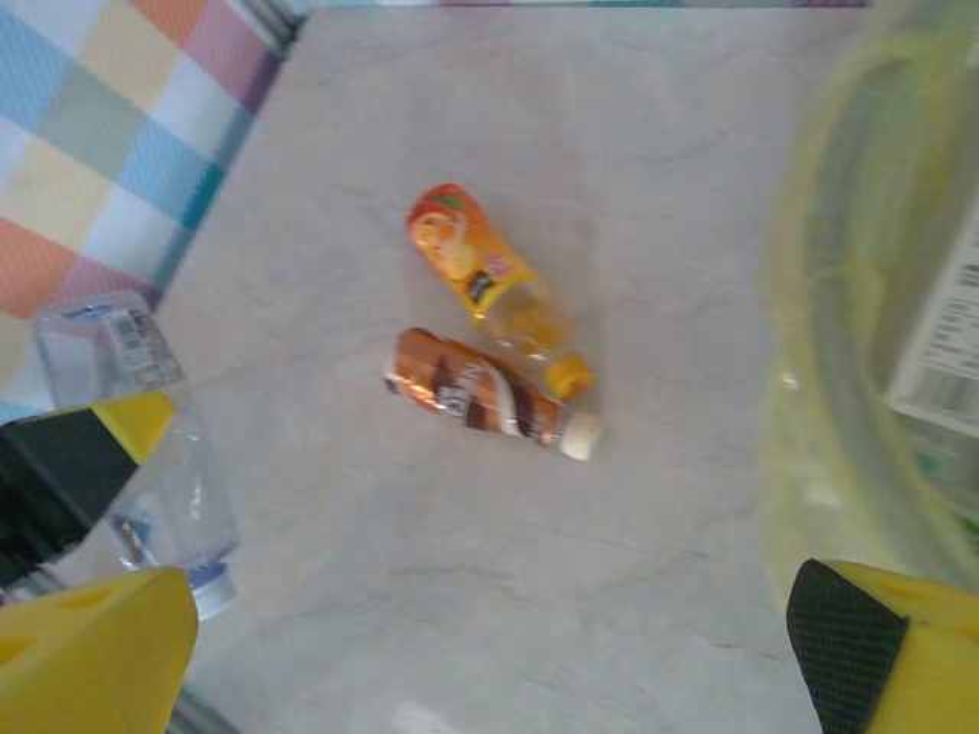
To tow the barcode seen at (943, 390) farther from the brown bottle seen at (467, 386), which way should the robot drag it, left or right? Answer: right
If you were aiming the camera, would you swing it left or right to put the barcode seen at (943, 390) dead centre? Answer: right
